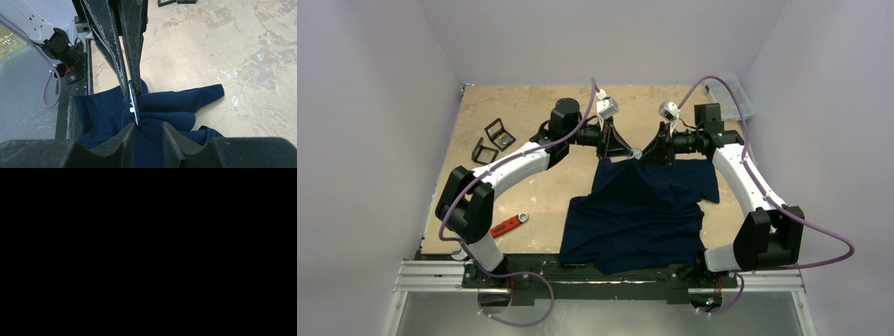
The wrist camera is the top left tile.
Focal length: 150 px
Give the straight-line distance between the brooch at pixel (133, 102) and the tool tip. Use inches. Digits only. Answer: 1.1
